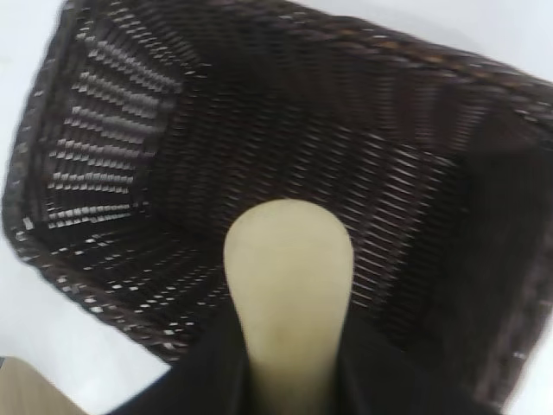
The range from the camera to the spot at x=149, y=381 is 7.3 centimetres.
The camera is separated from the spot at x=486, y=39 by 30.0 centimetres.
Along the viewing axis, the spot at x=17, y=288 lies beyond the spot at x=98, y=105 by 8.1 centimetres.
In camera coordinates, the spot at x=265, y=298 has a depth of 8.0 centimetres.
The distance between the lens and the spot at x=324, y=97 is 28.5 centimetres.
